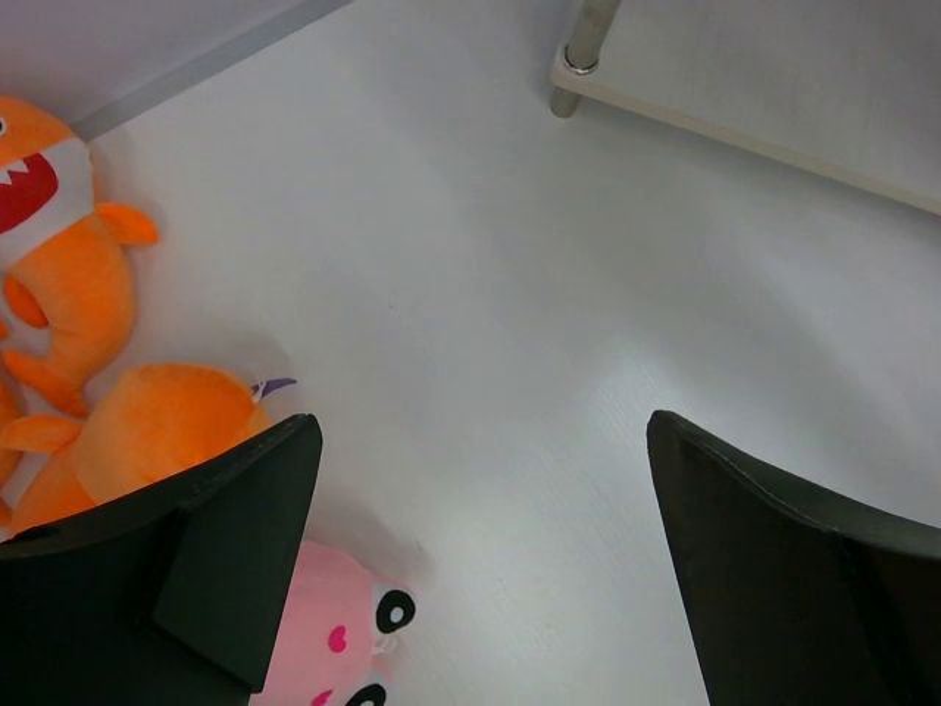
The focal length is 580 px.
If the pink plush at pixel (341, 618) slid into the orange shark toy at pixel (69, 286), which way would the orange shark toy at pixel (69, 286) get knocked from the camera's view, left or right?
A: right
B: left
B
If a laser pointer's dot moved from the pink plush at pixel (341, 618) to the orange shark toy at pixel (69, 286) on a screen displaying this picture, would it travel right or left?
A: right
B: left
B
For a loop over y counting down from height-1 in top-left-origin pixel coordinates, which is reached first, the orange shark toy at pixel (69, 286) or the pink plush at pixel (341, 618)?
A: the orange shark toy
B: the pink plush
B
